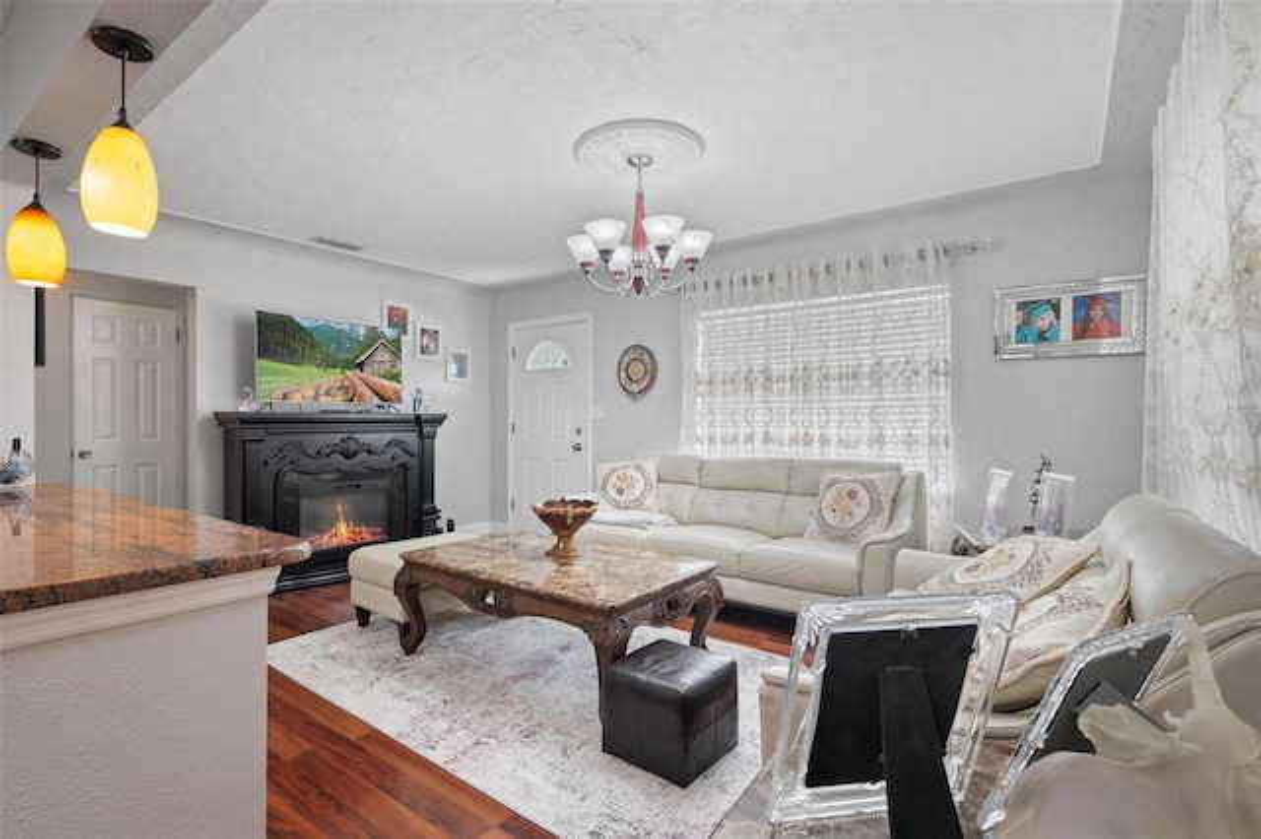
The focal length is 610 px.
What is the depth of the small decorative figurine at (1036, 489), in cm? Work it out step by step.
Endpoints: (1048, 456), (1028, 523)
True span ≈ 37.1 cm
Span in pixels = √((1048 - 1028)² + (523 - 456)²) = 70 px
Distance from the camera = focal length × true span / span in pixels = 610 × 37.1 / 70 = 323.3 cm
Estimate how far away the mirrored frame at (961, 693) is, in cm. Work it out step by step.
Endpoints: (773, 830), (1014, 597)
True span ≈ 37.5 cm
Span in pixels = √((1014 - 773)² + (830 - 597)²) = 335 px
Distance from the camera = focal length × true span / span in pixels = 610 × 37.5 / 335 = 68.3 cm
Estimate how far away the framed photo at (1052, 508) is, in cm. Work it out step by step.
Endpoints: (1058, 473), (1048, 536)
True span ≈ 30.9 cm
Span in pixels = √((1058 - 1048)² + (536 - 473)²) = 64 px
Distance from the camera = focal length × true span / span in pixels = 610 × 30.9 / 64 = 294.5 cm
